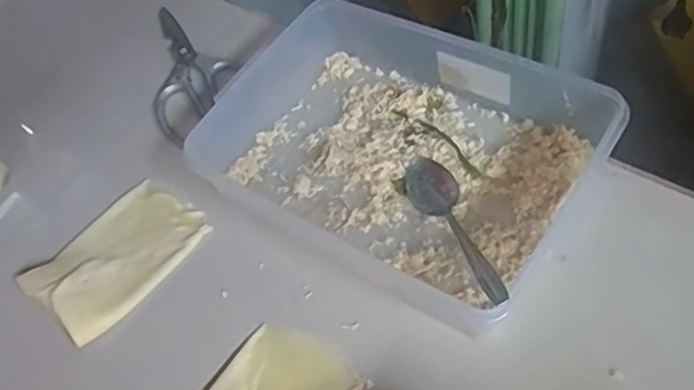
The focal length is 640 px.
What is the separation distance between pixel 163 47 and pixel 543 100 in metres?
0.392

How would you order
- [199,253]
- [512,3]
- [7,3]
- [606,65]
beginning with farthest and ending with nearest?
[7,3] → [606,65] → [512,3] → [199,253]

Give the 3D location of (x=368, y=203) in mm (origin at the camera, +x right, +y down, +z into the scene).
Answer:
(17, 6, 498)

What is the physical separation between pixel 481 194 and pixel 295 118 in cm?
18.2

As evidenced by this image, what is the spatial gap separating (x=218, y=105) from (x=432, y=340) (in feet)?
0.820

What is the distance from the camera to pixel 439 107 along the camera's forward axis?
1.759 feet

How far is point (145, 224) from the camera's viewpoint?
1.762 ft

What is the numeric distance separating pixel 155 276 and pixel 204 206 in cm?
7.0

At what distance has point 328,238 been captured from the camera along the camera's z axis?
1.608ft

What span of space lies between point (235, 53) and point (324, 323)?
0.324m

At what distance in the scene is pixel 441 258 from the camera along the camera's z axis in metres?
0.460

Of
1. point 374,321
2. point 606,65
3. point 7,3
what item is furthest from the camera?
point 7,3

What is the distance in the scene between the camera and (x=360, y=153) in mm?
520

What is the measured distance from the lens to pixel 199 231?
520mm

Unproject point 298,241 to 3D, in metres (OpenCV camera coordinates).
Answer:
(-0.037, 0.036, 0.495)

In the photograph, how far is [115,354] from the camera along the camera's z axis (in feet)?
1.555

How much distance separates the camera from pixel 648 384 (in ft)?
1.286

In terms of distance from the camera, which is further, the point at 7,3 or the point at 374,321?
the point at 7,3

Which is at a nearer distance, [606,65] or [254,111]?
[254,111]

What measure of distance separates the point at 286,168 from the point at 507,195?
0.593 feet

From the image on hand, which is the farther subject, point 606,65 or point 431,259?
point 606,65

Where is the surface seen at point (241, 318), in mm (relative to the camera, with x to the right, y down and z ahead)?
(-77, 90, 471)

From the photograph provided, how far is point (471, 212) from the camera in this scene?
0.479 m
